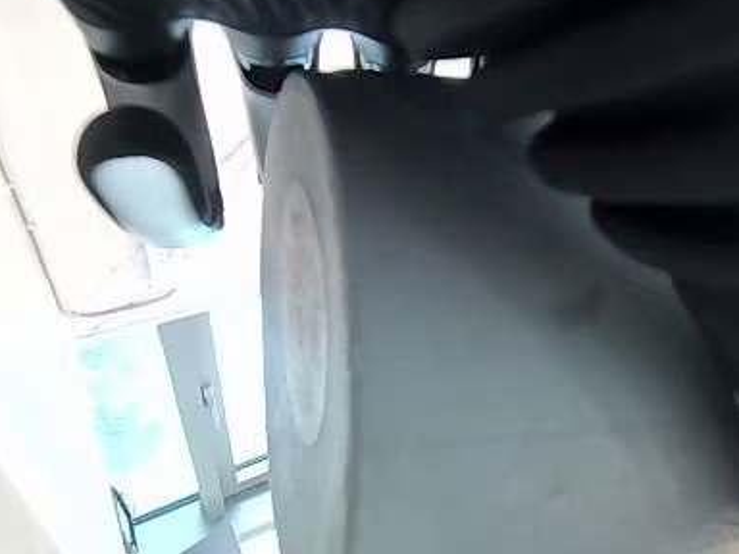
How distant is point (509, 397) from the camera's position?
0.235ft

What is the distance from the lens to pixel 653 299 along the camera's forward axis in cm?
7.5

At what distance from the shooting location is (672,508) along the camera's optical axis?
0.245 ft

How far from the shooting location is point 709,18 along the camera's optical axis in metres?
0.04

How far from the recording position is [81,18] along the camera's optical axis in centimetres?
9.1

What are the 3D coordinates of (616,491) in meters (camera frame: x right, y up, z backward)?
(0.032, -0.028, -0.073)

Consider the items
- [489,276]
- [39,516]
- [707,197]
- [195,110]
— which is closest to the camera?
[707,197]

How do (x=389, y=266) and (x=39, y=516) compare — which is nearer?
(x=389, y=266)

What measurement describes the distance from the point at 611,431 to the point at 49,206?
2.634 ft

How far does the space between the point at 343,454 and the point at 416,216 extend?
0.03 m

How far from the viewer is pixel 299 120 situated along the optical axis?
9.1cm

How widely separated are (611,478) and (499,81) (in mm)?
52

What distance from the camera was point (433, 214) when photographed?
7.4 cm

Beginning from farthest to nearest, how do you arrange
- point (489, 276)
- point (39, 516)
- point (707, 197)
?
point (39, 516) > point (489, 276) > point (707, 197)

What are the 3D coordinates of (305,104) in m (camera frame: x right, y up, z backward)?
(-0.009, 0.025, -0.087)

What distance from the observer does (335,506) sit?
7.5 cm

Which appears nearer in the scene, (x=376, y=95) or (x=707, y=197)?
(x=707, y=197)

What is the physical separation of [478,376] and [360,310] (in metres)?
0.02

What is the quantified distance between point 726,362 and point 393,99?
56mm

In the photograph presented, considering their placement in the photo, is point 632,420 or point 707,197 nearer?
point 707,197

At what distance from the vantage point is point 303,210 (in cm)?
9.2

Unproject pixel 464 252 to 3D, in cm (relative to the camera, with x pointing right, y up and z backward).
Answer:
(1.2, 0.3, -7.3)

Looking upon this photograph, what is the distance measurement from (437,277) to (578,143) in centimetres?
2.3
